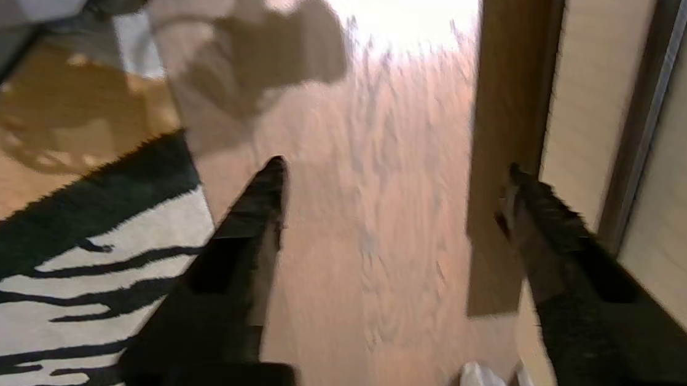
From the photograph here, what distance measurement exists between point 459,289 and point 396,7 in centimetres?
47.3

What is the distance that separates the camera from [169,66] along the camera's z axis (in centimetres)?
49.9

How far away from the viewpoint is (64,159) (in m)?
0.549

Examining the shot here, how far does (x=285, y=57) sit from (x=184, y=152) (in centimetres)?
18.9

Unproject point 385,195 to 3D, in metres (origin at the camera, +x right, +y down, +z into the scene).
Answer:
(0.065, 0.004, 0.598)

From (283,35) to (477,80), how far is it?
0.257 metres

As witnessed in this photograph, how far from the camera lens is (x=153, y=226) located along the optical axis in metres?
0.598

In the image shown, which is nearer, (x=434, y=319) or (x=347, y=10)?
(x=347, y=10)

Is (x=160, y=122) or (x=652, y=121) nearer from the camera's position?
(x=652, y=121)

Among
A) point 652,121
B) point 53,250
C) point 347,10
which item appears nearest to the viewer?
point 652,121

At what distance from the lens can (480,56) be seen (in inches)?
20.01

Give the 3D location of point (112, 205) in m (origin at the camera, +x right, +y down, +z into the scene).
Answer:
(-0.328, 0.019, 0.582)

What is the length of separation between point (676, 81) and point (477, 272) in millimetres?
481

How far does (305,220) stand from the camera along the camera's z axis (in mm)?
609

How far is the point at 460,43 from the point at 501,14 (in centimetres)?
5.8

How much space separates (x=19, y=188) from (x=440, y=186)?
1.949 ft

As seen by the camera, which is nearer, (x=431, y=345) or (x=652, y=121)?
(x=652, y=121)

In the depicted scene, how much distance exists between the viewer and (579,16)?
351 millimetres

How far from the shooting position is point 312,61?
0.504 metres

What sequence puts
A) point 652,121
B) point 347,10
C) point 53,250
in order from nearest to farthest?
1. point 652,121
2. point 347,10
3. point 53,250

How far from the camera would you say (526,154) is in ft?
1.891

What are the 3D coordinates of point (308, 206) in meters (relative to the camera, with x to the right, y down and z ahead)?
(-0.051, 0.021, 0.599)

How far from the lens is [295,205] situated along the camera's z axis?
0.595 meters
